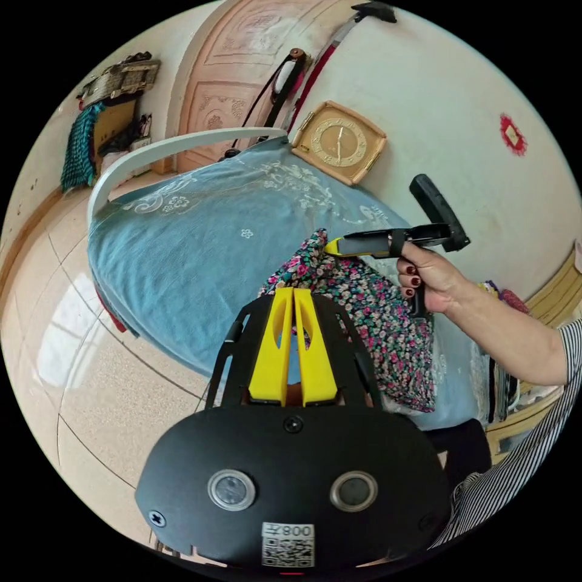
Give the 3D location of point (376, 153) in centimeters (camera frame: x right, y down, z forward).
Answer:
(42.0, -73.0, 63.2)

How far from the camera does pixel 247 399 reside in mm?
61

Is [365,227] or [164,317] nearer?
[164,317]

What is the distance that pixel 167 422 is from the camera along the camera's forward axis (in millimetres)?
541

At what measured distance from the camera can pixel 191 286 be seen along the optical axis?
252 mm

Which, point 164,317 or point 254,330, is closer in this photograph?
point 254,330

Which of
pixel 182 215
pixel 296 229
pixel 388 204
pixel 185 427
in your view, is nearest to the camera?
pixel 185 427

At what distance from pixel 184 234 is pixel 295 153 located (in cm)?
82.2

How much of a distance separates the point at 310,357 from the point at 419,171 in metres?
1.116

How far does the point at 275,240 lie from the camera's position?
373 mm

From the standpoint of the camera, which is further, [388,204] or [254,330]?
[388,204]

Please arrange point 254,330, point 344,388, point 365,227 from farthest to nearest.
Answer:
point 365,227, point 254,330, point 344,388

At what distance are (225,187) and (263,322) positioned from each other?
0.477 meters

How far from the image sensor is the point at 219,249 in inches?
12.01

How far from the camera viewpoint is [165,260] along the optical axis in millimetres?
249

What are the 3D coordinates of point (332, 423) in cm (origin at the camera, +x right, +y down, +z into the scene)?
(1.2, 4.2, 4.7)

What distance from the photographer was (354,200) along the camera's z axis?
698 mm

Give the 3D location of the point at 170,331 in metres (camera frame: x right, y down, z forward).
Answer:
(-0.188, 0.054, 0.216)

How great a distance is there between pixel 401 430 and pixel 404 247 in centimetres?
19.2

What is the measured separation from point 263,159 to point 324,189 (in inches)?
11.62

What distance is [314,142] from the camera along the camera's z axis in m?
0.697

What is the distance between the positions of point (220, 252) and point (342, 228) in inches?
15.50

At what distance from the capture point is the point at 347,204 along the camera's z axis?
2.114 feet
